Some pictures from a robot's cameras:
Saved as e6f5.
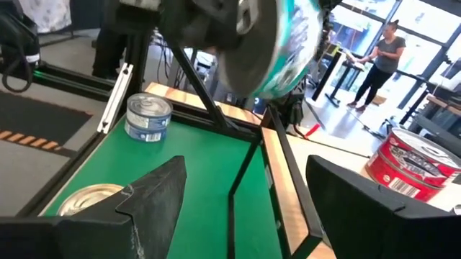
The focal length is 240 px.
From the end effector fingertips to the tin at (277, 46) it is 74 millimetres.
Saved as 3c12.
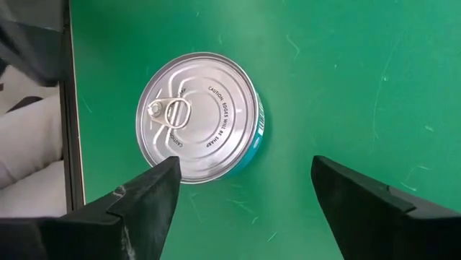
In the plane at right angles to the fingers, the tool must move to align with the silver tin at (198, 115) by 32 millimetres to the left and 9 millimetres up.
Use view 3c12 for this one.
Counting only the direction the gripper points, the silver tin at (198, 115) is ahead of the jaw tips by 55 millimetres.
